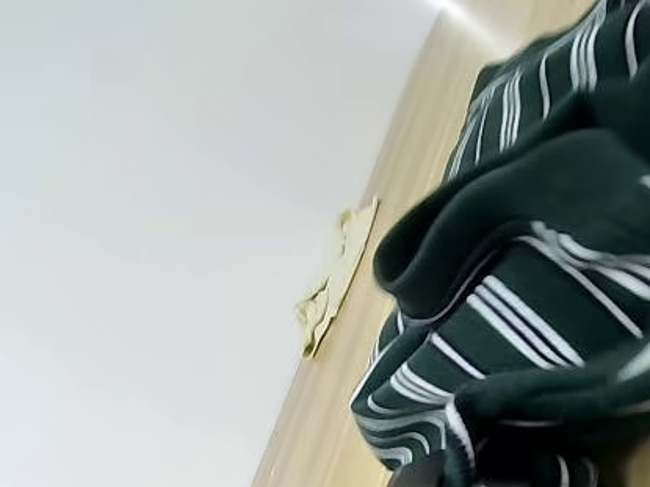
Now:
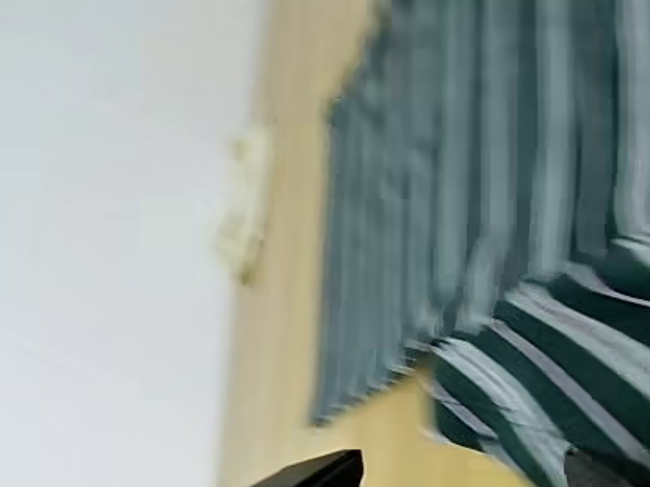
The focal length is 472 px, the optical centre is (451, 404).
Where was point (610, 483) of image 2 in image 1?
on the gripper
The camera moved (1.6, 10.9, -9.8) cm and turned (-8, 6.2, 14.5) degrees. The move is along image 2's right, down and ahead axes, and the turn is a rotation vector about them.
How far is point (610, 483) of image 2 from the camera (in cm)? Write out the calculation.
Match in image 1: it moves with the camera, so can't triangulate
Estimated depth ≈ 7.4 cm
